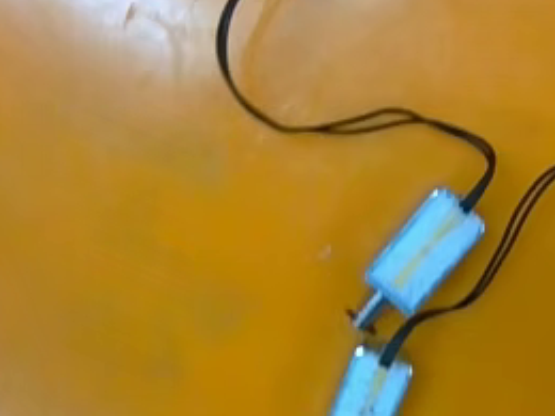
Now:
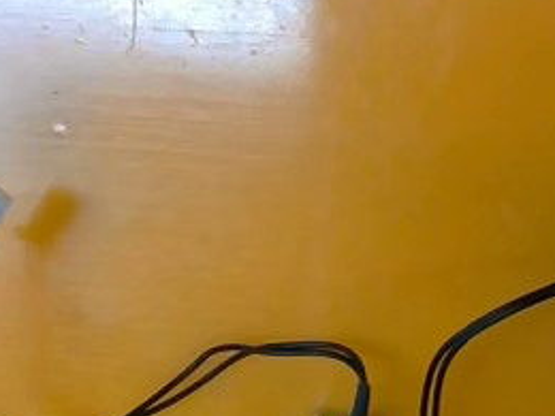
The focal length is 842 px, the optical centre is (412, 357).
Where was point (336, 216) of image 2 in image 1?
[514, 55]
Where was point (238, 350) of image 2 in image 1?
[410, 116]
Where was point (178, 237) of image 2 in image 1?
[402, 20]
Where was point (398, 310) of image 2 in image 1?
[524, 138]
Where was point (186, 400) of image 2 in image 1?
[353, 137]
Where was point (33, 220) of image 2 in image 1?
out of view
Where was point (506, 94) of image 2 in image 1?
out of view
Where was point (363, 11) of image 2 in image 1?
out of view
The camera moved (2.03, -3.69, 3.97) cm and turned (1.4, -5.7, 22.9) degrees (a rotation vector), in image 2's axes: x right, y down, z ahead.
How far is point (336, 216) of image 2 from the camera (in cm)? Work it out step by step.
Match in image 1: (514, 55)
Lens distortion: small
Corrected for the turn = (514, 55) rotated by (-1.4, 5.7, -22.9) degrees = (474, 42)
Shift in y = 42 - 216 = -174 px
Pixels from centre = 42 - 357 = -315 px
Depth = (focal length × move down - pixels from centre × move ahead) / shift = (842 × (-3.69) - (-315) × 3.97) / (-174) = (-3106.98 - (-1250.55)) / (-174) = -1856.43 / (-174) = 10.7 cm
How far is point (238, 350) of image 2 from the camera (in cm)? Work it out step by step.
Match in image 1: (410, 116)
Lens distortion: small
Corrected for the turn = (410, 116) rotated by (-1.4, 5.7, -22.9) degrees = (402, 141)
Shift in y = 141 - 350 = -209 px
Pixels from centre = 141 - 357 = -216 px
Depth = (focal length × move down - pixels from centre × move ahead) / shift = (842 × (-3.69) - (-216) × 3.97) / (-209) = (-3106.98 - (-857.52)) / (-209) = -2249.46 / (-209) = 10.8 cm
